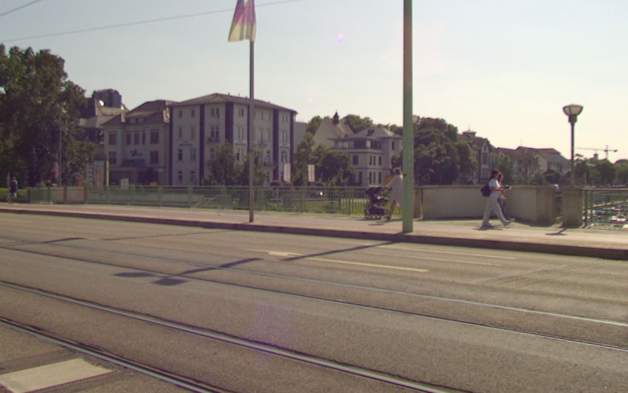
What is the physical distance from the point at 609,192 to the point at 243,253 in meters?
11.2

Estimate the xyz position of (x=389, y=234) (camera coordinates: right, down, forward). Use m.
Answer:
(2.04, 0.99, 17.97)

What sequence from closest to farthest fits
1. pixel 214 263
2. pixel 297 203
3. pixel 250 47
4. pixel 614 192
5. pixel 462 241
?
pixel 214 263, pixel 462 241, pixel 614 192, pixel 250 47, pixel 297 203

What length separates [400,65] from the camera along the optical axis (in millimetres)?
17692

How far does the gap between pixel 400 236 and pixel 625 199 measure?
668cm

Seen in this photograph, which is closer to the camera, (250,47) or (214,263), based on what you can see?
(214,263)

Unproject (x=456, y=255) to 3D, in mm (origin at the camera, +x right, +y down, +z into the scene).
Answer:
(2988, 1212, 14098)

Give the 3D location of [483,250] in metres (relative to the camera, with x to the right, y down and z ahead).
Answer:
(3.93, 1.22, 15.66)

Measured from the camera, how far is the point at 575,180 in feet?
64.3

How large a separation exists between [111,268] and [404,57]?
10431 mm

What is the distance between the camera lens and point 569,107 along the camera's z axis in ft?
63.5

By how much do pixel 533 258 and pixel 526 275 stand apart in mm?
3406

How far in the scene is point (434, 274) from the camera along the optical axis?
10755 mm

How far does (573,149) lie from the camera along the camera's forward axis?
19.3 m

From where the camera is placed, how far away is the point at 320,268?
406 inches

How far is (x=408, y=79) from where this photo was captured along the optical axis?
1761 cm

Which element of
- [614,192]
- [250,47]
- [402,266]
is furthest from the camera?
[250,47]

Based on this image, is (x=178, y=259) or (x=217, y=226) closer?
(x=178, y=259)

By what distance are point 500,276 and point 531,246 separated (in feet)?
15.7

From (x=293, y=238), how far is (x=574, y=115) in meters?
8.92

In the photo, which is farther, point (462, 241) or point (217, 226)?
point (217, 226)

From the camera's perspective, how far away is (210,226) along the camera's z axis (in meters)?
21.9

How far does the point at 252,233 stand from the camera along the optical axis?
20.6 m
